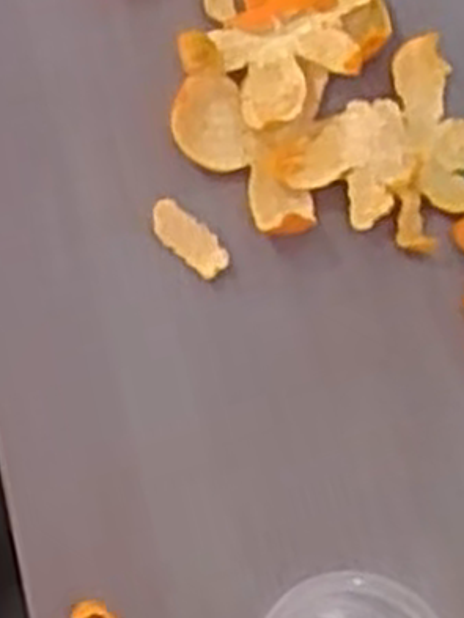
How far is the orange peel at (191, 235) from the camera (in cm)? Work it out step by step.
Opposite edges: (152, 208), (226, 272)
Real size: about 4.7 cm
Size in pixels = sqrt((226 - 152)^2 + (272 - 208)^2) = 98 px
Focal length: about 1250 px
Depth = focal length * real size / size in pixels = 1250 * 4.7 / 98 = 59.9 cm
